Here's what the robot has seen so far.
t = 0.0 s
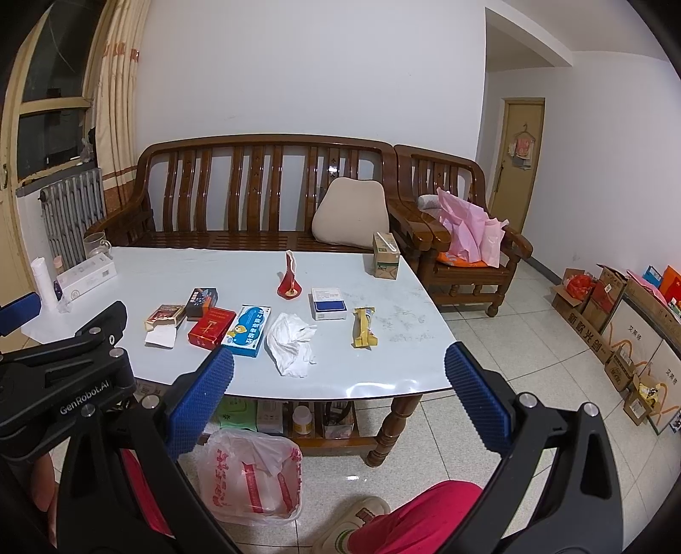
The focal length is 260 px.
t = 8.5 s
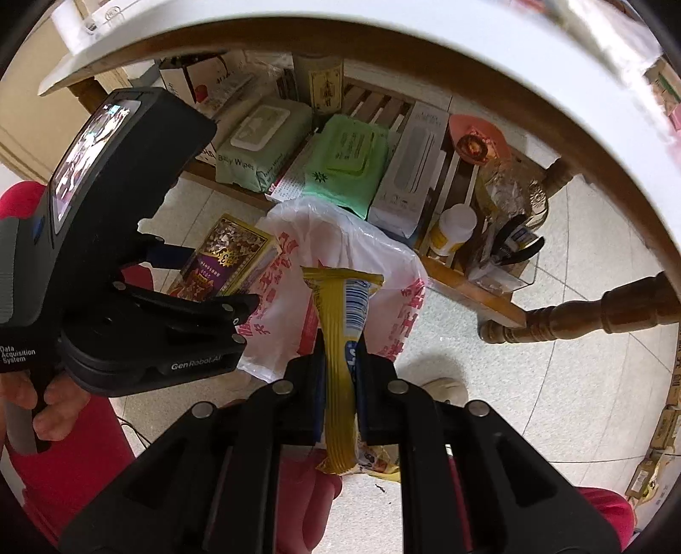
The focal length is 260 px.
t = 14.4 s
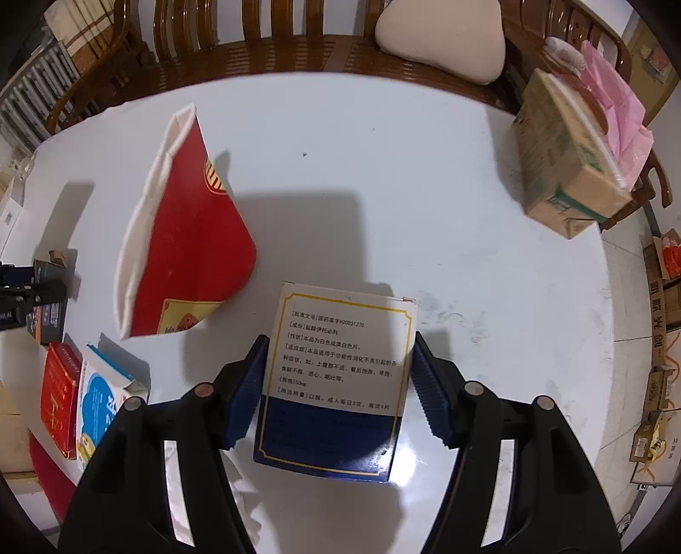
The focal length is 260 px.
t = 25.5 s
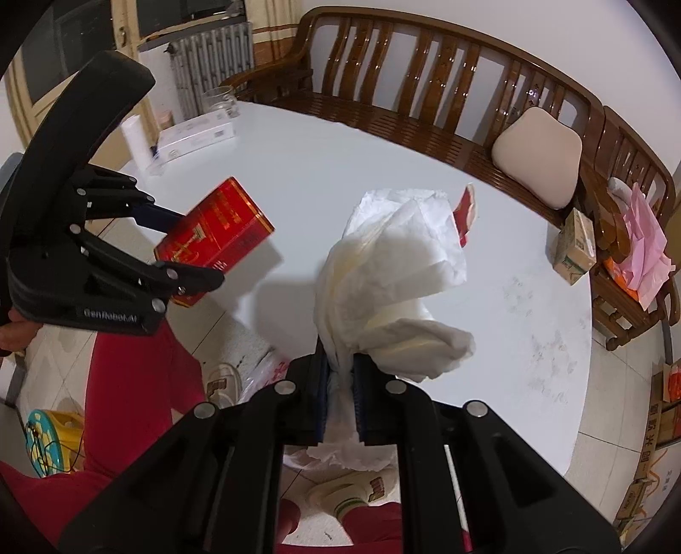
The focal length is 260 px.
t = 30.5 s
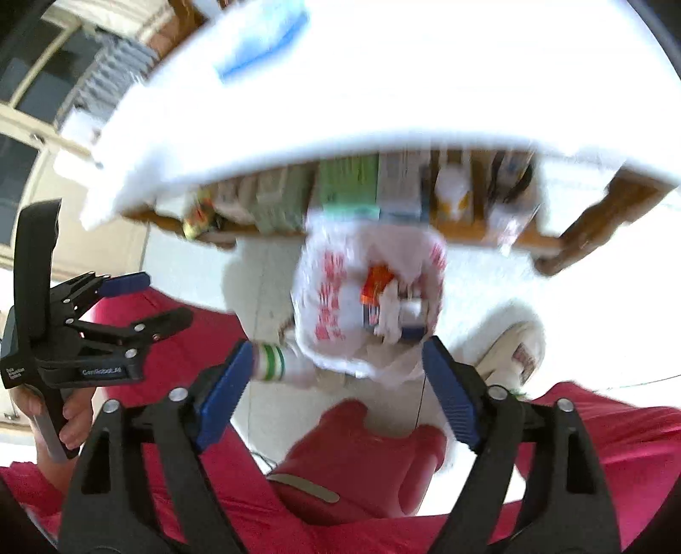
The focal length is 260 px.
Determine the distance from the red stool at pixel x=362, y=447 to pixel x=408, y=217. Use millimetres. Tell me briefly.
I get 396 millimeters.
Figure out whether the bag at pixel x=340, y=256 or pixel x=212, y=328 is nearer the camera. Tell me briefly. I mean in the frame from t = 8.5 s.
Closer: pixel x=212, y=328
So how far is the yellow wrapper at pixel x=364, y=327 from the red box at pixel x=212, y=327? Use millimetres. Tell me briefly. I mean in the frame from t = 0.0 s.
The distance is about 263 millimeters.
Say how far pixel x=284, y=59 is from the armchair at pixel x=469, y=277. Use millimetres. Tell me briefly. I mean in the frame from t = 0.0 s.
Straight line: 1661 millimeters.
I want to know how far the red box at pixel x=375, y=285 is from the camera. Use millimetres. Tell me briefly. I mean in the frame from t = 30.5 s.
The depth is 532 millimeters.
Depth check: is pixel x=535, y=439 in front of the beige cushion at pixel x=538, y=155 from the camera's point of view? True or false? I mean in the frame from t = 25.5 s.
True.
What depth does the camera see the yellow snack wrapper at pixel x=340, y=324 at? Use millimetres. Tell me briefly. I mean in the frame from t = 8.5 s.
About 105 millimeters from the camera.
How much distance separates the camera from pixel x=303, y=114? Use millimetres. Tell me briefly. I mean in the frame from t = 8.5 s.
It's about 371 millimeters away.
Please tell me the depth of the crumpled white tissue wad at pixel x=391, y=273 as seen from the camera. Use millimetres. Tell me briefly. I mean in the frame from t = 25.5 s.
About 92 millimeters from the camera.
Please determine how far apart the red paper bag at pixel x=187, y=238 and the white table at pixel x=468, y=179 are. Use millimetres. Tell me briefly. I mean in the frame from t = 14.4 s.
Straight line: 185 millimeters.
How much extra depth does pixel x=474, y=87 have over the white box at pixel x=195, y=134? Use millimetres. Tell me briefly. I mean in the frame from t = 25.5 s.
by 467 millimeters
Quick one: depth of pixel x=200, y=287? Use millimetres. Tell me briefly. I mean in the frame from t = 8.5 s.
The depth is 162 millimeters.
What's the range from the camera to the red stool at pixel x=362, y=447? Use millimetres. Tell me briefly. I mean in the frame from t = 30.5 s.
381 millimeters, roughly.
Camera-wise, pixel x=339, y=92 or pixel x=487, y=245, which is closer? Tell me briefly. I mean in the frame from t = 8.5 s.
Should be pixel x=487, y=245.
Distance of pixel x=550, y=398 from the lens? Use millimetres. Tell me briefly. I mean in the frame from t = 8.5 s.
Close to 466 millimeters.
